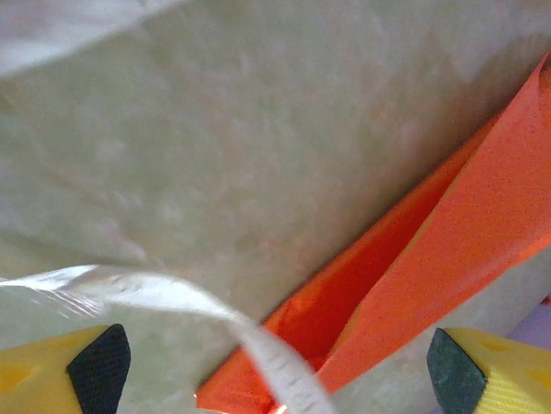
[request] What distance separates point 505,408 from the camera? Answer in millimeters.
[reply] 64 mm.
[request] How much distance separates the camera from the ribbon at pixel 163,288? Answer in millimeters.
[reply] 241 mm.
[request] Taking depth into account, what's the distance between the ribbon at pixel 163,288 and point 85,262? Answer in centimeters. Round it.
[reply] 5 cm.
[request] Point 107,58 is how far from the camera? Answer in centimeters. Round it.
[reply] 17 cm.
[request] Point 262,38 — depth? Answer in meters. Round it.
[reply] 0.20 m.
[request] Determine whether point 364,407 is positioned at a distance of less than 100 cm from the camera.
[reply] Yes.
